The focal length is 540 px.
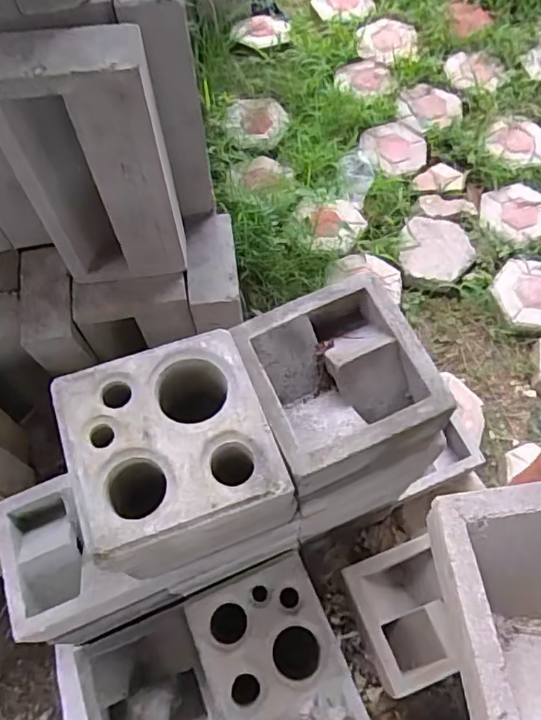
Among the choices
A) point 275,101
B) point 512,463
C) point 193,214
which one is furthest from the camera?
point 275,101

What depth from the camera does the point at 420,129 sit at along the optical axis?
1566 mm

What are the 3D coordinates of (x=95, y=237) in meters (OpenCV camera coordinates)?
(-0.279, -0.195, 0.870)

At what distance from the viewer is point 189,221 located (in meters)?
1.014

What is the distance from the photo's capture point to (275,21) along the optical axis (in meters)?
1.652

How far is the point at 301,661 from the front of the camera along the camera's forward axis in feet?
2.700

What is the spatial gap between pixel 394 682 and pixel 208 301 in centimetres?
67.7

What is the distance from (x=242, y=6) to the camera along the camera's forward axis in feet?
5.010

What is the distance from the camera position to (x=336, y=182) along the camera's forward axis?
57.24 inches

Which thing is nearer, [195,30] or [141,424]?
[141,424]

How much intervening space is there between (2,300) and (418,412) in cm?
73.1

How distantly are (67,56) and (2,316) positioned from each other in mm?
450

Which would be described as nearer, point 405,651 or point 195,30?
point 405,651

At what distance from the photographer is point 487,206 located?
146.7cm

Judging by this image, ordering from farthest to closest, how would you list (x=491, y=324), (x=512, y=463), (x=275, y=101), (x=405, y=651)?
(x=275, y=101), (x=491, y=324), (x=512, y=463), (x=405, y=651)

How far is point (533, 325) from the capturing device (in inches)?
52.34

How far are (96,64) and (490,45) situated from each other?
1.512 meters

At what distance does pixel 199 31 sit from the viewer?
1.425 metres

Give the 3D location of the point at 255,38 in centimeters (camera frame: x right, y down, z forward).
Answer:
(-4.4, -94.4, 159.8)

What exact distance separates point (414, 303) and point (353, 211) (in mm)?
283

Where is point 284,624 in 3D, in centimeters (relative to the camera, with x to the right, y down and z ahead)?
(2.2, 41.0, 84.2)

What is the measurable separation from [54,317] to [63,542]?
1.228ft

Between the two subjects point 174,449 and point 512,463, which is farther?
point 512,463
